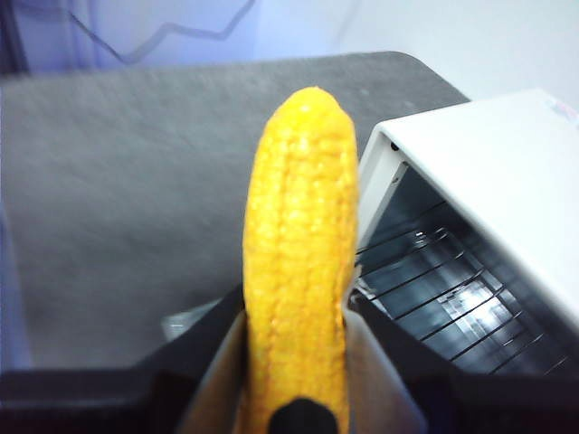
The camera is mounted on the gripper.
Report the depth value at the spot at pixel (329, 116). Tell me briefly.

Around 109 millimetres.

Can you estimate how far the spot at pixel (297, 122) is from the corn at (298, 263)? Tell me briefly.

Around 37 millimetres, point to point.

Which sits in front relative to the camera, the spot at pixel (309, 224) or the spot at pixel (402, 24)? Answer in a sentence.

The spot at pixel (309, 224) is closest.

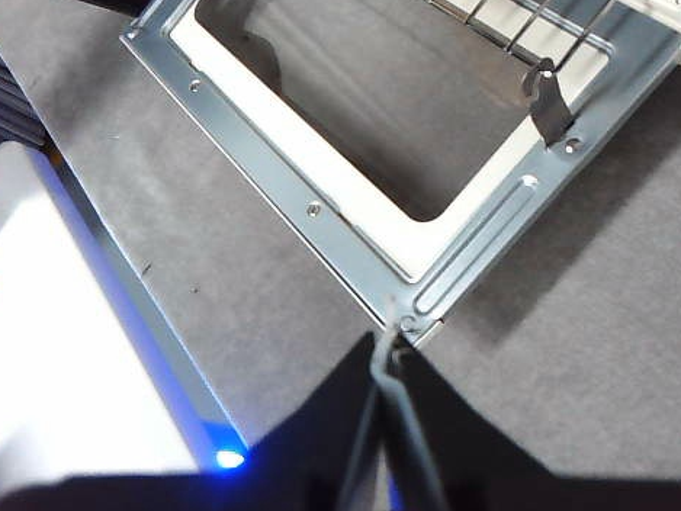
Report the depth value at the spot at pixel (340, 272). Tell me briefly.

Around 292 millimetres.

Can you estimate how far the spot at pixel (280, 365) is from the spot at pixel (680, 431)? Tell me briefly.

Around 191 millimetres, point to point.

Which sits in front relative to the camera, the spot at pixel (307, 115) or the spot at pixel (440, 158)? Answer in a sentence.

The spot at pixel (440, 158) is closest.

